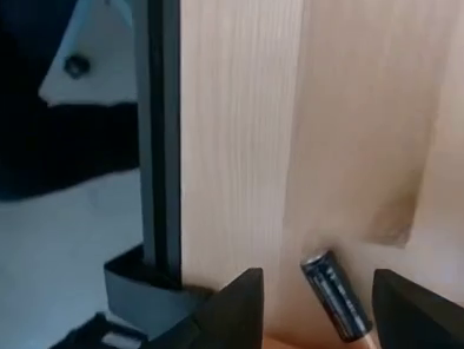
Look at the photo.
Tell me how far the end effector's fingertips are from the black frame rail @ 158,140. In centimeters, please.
8.5 cm.

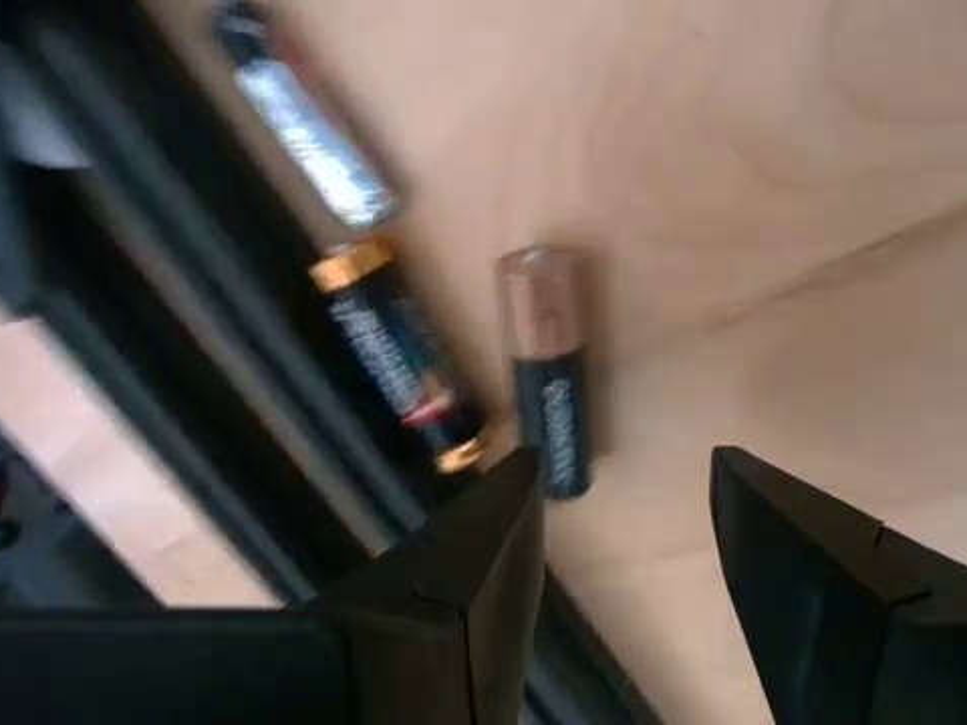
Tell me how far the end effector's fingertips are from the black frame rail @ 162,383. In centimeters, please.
11.6 cm.

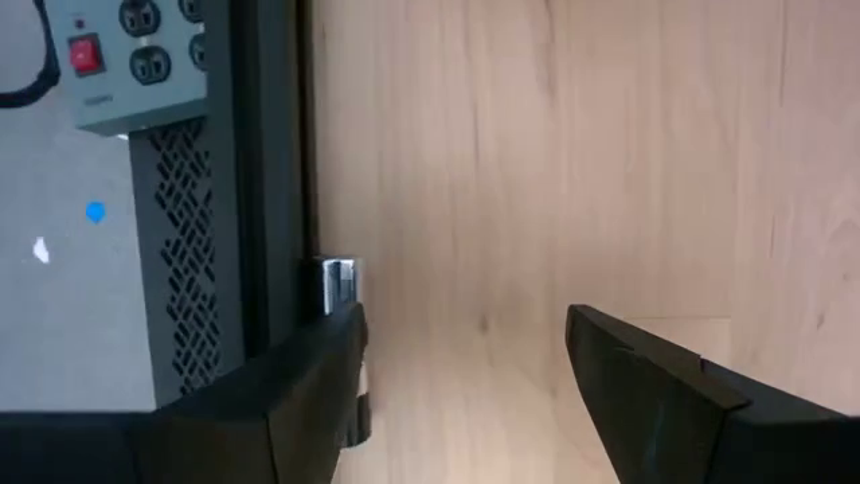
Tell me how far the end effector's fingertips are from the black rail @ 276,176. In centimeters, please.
5.9 cm.

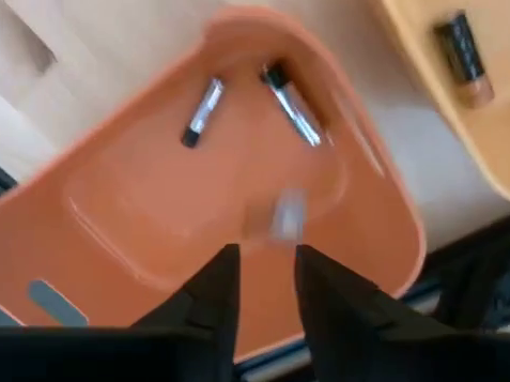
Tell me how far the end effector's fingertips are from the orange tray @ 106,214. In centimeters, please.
16.8 cm.

